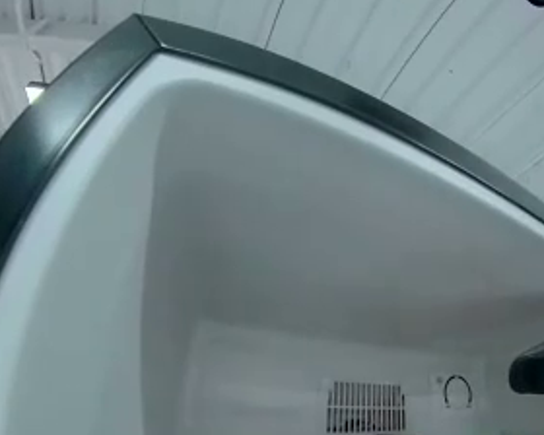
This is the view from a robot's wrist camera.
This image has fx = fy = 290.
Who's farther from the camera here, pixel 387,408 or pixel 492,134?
pixel 492,134
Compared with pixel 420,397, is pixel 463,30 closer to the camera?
no
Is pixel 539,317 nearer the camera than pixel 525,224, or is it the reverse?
pixel 525,224
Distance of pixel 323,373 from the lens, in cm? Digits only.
23.4
